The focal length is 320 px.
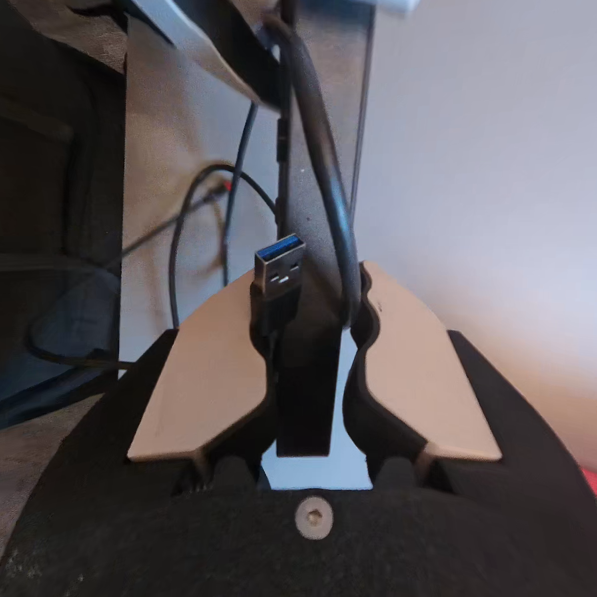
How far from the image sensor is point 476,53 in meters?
0.214

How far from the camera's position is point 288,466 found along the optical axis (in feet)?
0.824

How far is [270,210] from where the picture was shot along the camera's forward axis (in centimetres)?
25.0

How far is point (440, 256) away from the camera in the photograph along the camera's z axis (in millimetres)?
224

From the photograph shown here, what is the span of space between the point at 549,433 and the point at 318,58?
0.336 feet

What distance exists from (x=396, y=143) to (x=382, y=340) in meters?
0.194

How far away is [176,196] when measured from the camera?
0.873 feet

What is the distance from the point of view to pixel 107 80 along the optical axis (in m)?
0.295

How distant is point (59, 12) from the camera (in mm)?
1184

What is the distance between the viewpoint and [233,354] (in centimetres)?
8.6

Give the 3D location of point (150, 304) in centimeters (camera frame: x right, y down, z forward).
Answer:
(-12.1, 0.5, 27.3)

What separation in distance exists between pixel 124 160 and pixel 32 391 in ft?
0.715

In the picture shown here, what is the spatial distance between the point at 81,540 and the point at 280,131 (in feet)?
0.361

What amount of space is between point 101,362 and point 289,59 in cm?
29.0

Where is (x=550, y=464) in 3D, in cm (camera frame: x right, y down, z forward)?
(4.8, 3.1, 5.9)

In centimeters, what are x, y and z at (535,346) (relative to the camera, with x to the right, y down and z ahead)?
(16.2, 3.2, 21.2)

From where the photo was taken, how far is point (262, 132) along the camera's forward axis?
0.250 metres

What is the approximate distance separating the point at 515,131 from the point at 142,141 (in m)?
0.285
